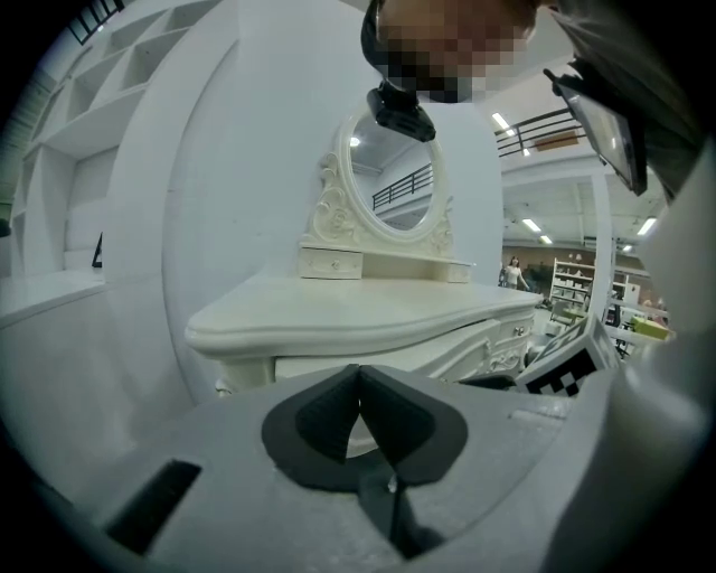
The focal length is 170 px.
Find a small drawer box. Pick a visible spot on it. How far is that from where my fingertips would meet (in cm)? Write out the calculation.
Where the fingertips would meet: at (367, 363), depth ≈ 11.0 cm
Small drawer box: at (330, 262), depth ≈ 43.0 cm
Forward = object depth - fingertip depth = 43.0 - 11.0 = 32.0 cm
Right of the fingertips ≈ -7.2 cm
Down from the fingertips ≈ -11.3 cm
Distance = √(forward² + right² + down²) = √(32.0² + (-7.2)² + (-11.3)²) = 34.7 cm
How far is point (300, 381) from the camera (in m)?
0.08
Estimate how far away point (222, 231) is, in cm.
43.4
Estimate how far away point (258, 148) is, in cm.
42.2
